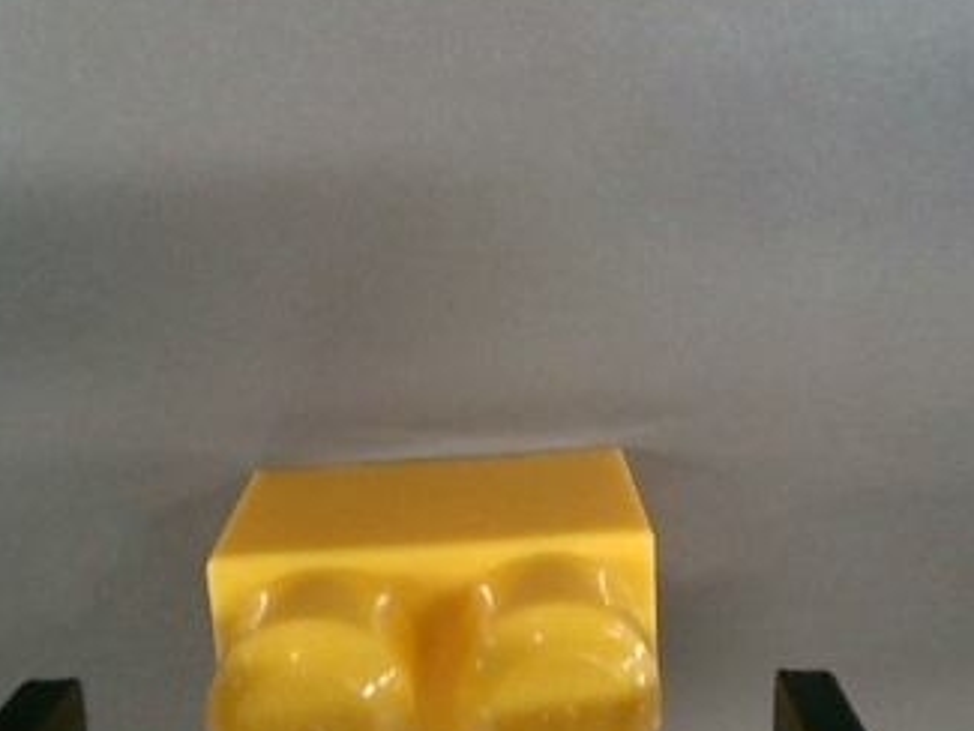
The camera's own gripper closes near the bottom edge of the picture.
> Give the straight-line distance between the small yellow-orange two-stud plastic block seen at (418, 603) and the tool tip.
14 millimetres
